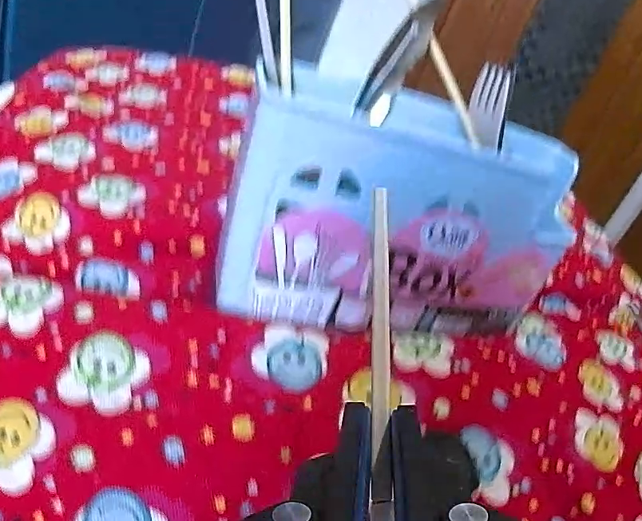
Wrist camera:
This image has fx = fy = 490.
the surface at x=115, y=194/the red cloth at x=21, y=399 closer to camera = The red cloth at x=21, y=399
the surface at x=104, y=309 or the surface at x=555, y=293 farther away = The surface at x=555, y=293
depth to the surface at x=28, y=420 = 0.164 meters
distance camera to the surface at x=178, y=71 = 0.439 meters
